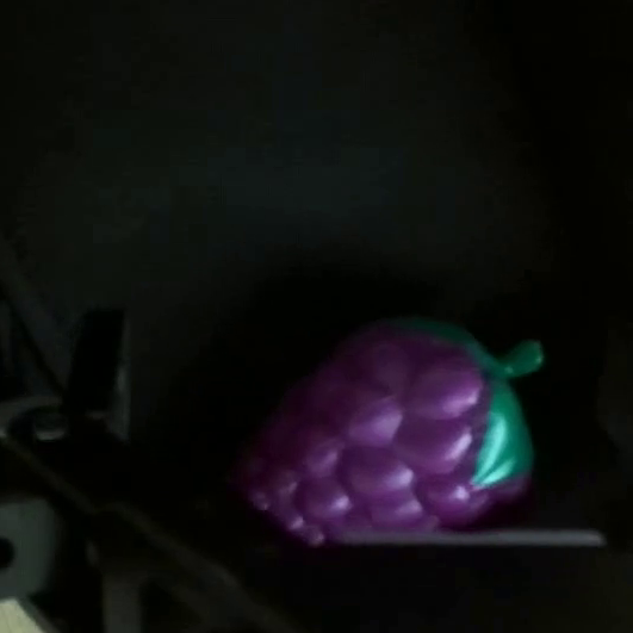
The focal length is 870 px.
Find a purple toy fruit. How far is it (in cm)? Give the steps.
Pixel: (390, 452)
Edge pixels: (252, 444), (521, 414)
Span in the image = √((521 − 252)² + (444 − 414)²) = 271 px
Physical span ≈ 5.7 cm
Distance = focal length × physical span / span in the image = 870 × 5.7 / 271 = 18.3 cm
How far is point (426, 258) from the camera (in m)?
0.22
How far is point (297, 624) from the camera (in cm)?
7.4
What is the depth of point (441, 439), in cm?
17.7
